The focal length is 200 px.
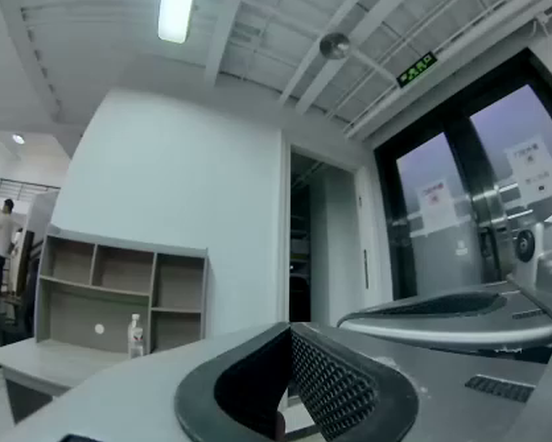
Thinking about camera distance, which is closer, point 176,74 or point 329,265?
point 176,74

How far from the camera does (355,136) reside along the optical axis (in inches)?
79.41

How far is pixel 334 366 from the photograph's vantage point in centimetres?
6.9

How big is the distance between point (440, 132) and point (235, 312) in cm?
228.2

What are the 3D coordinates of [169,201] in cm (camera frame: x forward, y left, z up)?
(109.1, 62.0, 11.7)

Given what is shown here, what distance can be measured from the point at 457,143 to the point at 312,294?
2.240 meters

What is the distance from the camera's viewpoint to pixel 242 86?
1594mm

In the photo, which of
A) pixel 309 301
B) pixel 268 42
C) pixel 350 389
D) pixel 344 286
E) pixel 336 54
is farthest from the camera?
pixel 309 301

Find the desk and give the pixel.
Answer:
(50, 366)

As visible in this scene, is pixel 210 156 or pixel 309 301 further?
pixel 309 301

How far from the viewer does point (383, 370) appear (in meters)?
0.054

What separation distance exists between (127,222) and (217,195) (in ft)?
1.776

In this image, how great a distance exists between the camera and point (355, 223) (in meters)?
2.037

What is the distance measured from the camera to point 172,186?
111.9 cm

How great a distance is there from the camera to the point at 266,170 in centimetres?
141.4

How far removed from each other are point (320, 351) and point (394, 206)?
6.997 feet

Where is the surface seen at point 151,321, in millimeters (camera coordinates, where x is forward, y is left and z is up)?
(795, 590, -466)

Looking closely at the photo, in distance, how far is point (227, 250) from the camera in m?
1.153
